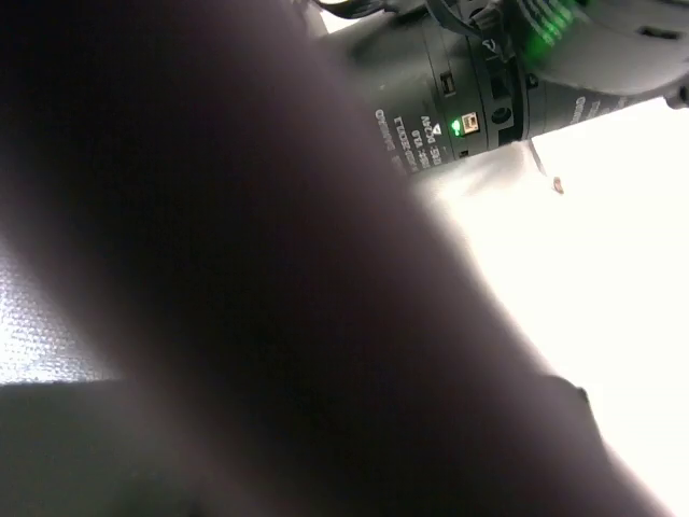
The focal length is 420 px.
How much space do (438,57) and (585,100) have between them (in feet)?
0.17

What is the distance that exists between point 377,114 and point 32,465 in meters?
0.13

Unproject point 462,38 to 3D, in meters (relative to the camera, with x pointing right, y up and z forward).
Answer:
(0.037, 0.072, 0.133)

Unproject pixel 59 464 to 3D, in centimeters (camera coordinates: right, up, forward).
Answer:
(-2.2, -1.5, 3.1)

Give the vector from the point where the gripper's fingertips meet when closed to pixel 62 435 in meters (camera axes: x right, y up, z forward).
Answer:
(-0.016, 0.003, -0.117)

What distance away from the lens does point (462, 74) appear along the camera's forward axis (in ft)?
0.44

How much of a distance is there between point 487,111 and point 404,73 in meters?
0.03

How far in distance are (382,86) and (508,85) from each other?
41 mm

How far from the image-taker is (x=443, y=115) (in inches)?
5.56

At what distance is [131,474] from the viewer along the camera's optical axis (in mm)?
30

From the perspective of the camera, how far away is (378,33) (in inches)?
5.57

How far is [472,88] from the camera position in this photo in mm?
137

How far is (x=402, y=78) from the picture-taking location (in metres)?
0.14

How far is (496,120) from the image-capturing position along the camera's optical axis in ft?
0.47

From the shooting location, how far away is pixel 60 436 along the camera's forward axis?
0.03 metres

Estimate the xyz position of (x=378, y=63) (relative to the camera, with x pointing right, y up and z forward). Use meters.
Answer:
(0.010, 0.067, 0.140)

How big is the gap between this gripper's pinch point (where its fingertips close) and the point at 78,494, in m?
0.12

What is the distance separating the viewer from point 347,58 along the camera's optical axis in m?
0.14
